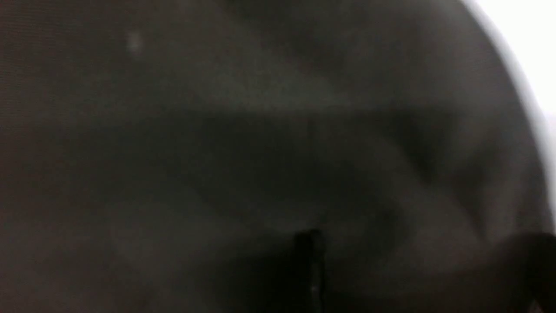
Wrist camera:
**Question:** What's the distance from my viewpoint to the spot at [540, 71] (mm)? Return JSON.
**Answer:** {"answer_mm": 112}

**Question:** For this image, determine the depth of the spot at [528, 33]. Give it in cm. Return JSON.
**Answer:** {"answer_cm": 11.0}

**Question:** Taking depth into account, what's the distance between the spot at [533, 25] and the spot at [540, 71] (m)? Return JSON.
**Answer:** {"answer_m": 0.013}

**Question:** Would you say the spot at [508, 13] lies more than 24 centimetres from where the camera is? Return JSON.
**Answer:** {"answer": false}

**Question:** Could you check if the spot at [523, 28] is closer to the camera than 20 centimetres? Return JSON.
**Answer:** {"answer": true}

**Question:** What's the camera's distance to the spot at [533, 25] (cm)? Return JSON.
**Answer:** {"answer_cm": 11.0}

